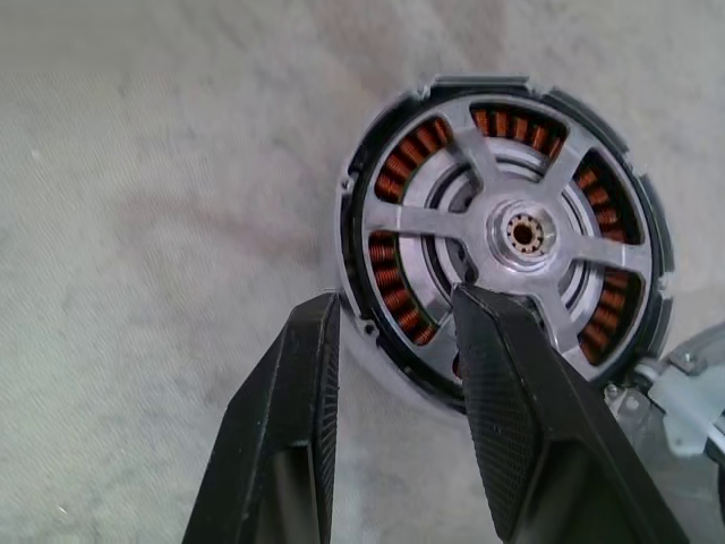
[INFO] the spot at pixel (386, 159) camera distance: 12.4cm
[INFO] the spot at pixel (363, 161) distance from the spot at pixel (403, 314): 4.4cm
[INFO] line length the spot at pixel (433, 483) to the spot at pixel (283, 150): 11.6cm
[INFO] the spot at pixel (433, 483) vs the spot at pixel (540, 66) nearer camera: the spot at pixel (433, 483)
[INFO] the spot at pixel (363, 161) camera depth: 12.6cm
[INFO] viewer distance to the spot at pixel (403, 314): 11.8cm
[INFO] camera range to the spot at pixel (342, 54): 16.0cm
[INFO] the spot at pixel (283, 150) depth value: 14.7cm
